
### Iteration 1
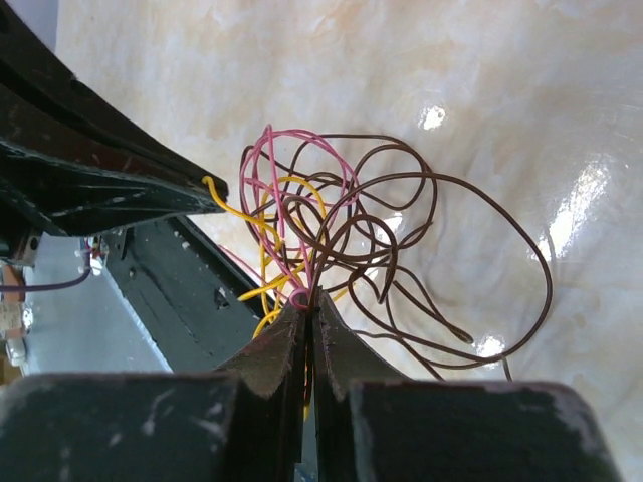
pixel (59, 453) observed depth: 30 mm

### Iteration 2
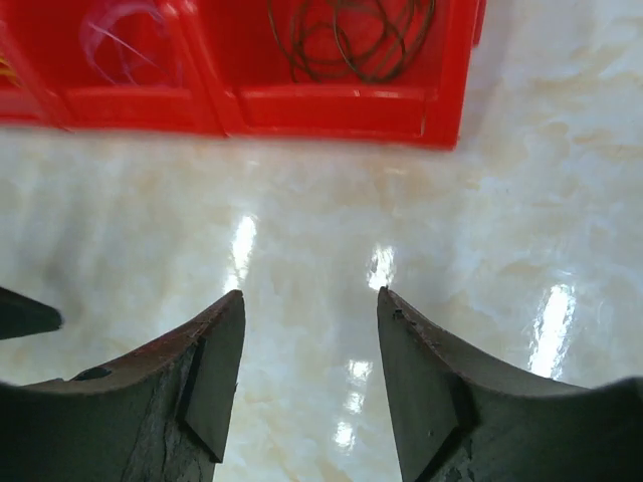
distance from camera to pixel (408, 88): 170 mm
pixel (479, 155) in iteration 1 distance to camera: 168 mm
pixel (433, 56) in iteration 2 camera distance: 207 mm
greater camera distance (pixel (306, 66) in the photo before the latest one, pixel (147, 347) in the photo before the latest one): pixel (147, 347) in the photo before the latest one
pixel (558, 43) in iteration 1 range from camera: 146 mm
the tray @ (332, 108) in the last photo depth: 186 mm
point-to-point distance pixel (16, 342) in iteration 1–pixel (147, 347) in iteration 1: 551 mm
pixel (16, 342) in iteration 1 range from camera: 750 mm
